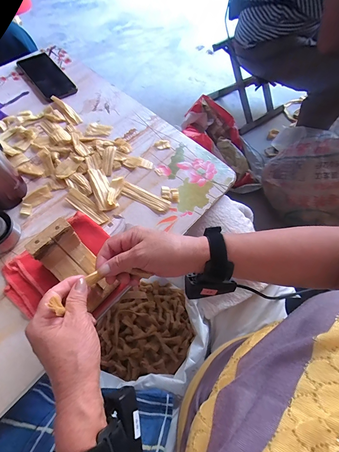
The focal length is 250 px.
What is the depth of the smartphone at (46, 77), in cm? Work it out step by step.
Opposite edges: (30, 56), (64, 98)
Actual span across the view ≈ 12.7 cm
Apparent span = √((64 - 30)² + (98 - 56)²) = 54 px
Depth = focal length × actual span / apparent span = 250 × 12.7 / 54 = 58.8 cm
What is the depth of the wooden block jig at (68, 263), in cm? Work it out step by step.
Opposite edges: (42, 230), (108, 296)
Actual span across the view ≈ 12.8 cm
Apparent span = √((108 - 42)² + (296 - 230)²) = 93 px
Depth = focal length × actual span / apparent span = 250 × 12.8 / 93 = 34.4 cm
